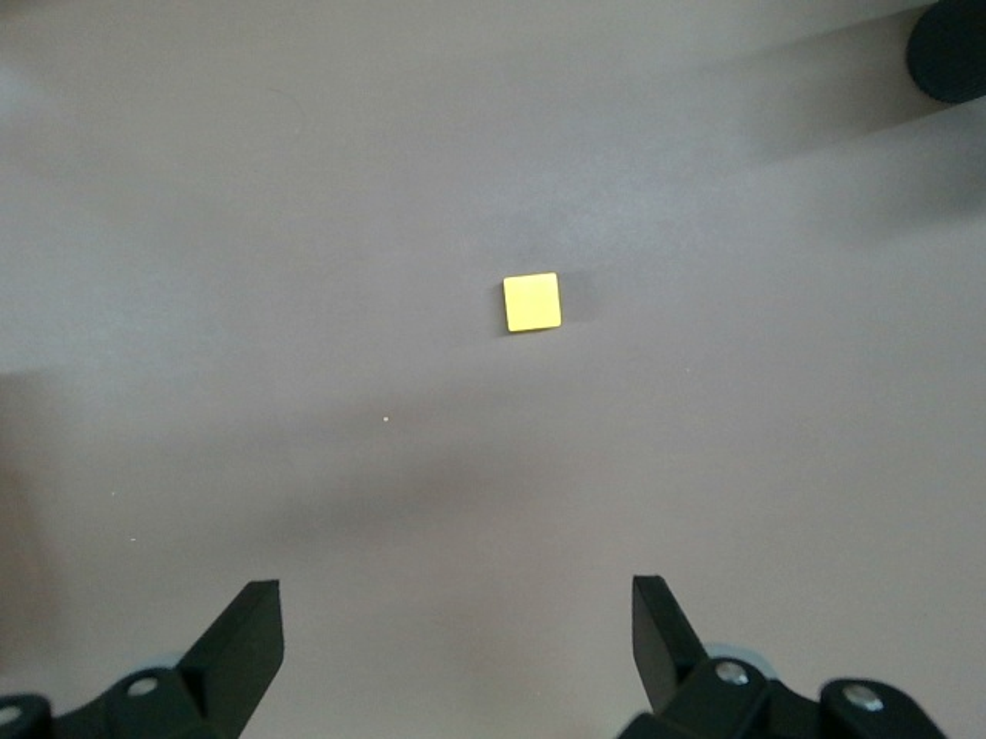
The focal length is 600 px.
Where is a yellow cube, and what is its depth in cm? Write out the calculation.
Pixel: (529, 293)
Edges: (505, 305), (559, 299)
Span in pixels = √((559 − 505)² + (305 − 299)²) = 54 px
True span ≈ 5.0 cm
Distance = focal length × true span / span in pixels = 600 × 5.0 / 54 = 55.6 cm
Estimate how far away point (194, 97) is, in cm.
58.0
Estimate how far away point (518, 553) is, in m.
0.64
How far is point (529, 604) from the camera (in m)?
0.64
